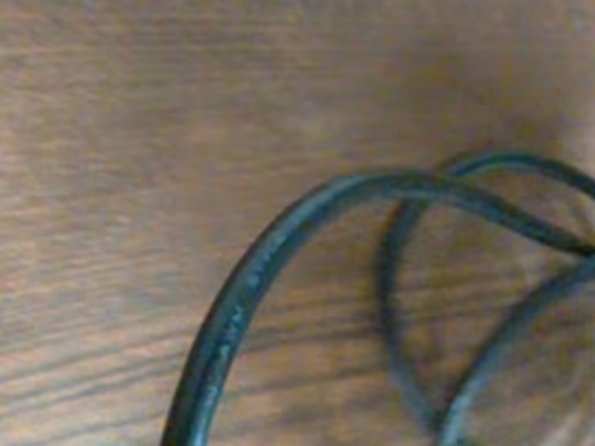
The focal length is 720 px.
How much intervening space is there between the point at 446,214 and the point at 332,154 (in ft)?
0.155

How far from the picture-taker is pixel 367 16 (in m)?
0.218

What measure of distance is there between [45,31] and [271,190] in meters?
0.070

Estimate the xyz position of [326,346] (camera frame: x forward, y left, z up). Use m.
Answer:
(0.204, -0.008, -0.035)

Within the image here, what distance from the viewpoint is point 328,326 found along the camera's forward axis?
20.5cm

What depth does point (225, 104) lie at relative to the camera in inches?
7.40

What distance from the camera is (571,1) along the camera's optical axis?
0.272 m

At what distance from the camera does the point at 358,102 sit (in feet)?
0.703

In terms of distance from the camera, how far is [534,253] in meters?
0.256

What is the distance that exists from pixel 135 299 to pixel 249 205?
0.041 m

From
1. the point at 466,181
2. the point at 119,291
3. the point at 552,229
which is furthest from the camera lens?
the point at 552,229

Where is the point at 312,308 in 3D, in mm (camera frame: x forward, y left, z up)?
(202, -4, -24)

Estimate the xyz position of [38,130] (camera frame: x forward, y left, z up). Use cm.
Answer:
(15.9, 5.9, 2.1)

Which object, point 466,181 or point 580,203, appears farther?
point 580,203

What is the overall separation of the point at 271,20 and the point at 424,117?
5.9cm

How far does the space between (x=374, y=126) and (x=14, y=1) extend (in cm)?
10.6

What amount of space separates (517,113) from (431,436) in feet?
0.359

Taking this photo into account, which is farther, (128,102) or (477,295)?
(477,295)

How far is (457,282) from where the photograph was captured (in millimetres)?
235

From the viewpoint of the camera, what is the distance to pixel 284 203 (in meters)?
0.197

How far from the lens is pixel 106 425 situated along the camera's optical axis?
16.4 centimetres

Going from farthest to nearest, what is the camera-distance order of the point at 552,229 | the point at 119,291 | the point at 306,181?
the point at 552,229 > the point at 306,181 > the point at 119,291
